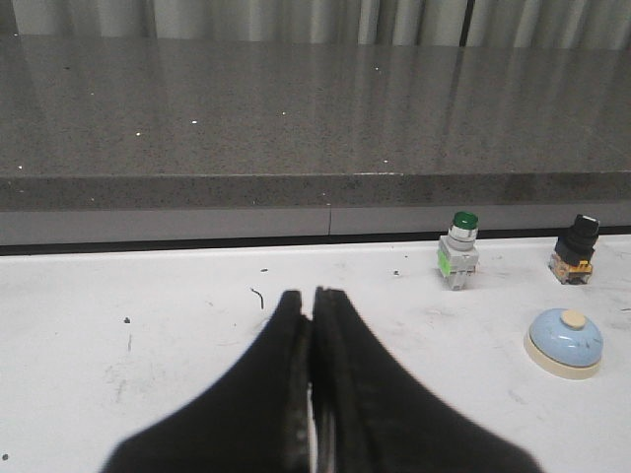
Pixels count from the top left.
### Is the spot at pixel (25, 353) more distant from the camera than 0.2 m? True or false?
True

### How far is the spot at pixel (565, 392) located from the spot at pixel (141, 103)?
roughly 61.5 cm

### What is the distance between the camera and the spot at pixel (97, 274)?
I'd say 51.0 cm.

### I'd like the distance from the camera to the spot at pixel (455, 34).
Maybe 110.3 cm.

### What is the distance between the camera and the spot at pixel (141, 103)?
About 68.7 cm.

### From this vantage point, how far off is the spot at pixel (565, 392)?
It's roughly 40.8 cm from the lens.

